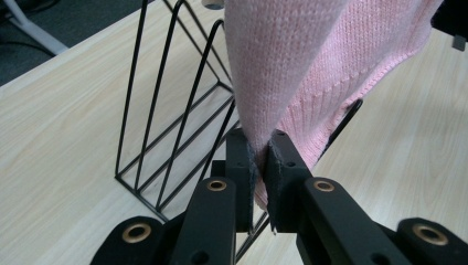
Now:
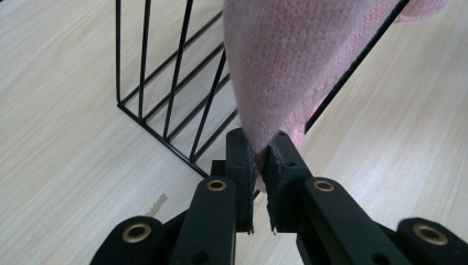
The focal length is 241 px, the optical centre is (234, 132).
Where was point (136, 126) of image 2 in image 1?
[130, 197]
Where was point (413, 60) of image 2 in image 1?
[364, 134]
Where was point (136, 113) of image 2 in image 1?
[132, 183]
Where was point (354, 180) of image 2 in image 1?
hidden
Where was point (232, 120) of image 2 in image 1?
hidden
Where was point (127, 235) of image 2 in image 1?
on the gripper
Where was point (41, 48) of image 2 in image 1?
[47, 122]
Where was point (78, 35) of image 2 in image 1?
[82, 111]
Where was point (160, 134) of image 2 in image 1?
[153, 203]
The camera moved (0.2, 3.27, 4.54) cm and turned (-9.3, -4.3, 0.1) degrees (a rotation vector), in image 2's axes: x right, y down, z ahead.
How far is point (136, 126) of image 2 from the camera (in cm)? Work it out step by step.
In image 1: (130, 197)
Lens distortion: small
Without the rotation = (130, 197) rotated by (9.3, 4.3, -0.1) degrees = (154, 155)
Disparity in y = 155 − 126 = 29 px
Pixels from centre = 155 − 132 = 23 px
Depth = (focal length × move down − pixels from centre × move ahead) ÷ disparity = (241 × 3.27 − 23 × 4.54) ÷ 29 = (788.07 − 104.42) ÷ 29 = 683.65 ÷ 29 = 23.6 cm
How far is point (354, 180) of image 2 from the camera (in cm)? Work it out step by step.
In image 1: hidden, so can't triangulate
Depth ≈ 22.1 cm
